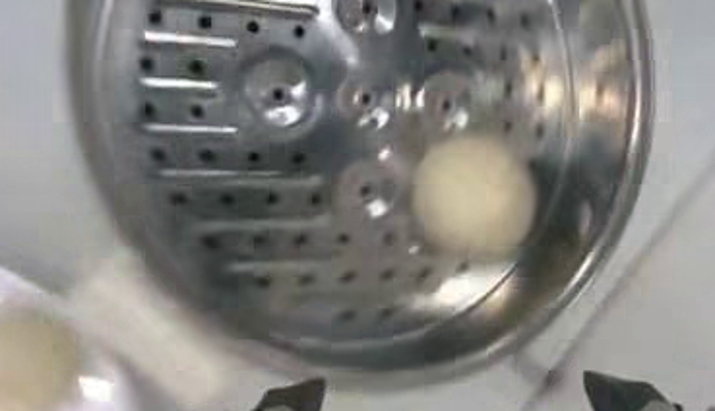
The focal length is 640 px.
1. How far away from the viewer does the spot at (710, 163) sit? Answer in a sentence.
From the lens, the spot at (710, 163) is about 630 mm away.
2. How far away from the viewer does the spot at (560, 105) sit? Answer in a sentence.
From the lens, the spot at (560, 105) is about 404 mm away.
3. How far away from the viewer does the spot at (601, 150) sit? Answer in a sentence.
From the lens, the spot at (601, 150) is about 366 mm away.
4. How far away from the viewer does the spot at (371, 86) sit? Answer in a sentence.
From the lens, the spot at (371, 86) is about 377 mm away.
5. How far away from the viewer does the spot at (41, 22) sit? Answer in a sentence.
From the lens, the spot at (41, 22) is about 468 mm away.
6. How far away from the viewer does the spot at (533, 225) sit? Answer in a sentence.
From the lens, the spot at (533, 225) is about 369 mm away.
